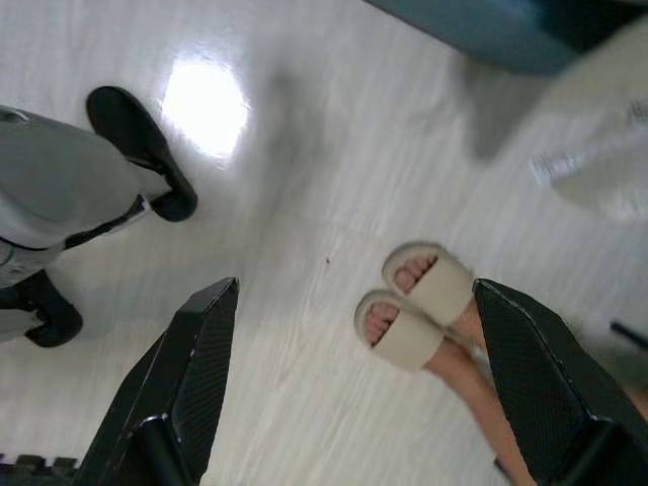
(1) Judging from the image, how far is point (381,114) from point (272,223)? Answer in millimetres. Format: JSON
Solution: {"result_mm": 217}
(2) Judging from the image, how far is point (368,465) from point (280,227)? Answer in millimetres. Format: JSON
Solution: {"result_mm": 465}
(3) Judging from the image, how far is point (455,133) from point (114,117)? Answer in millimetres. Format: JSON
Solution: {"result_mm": 454}
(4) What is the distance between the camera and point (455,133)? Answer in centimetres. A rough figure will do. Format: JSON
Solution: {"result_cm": 59}
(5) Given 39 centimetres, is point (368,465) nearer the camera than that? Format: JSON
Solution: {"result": false}
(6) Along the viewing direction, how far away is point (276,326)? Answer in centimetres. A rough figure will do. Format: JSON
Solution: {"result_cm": 64}
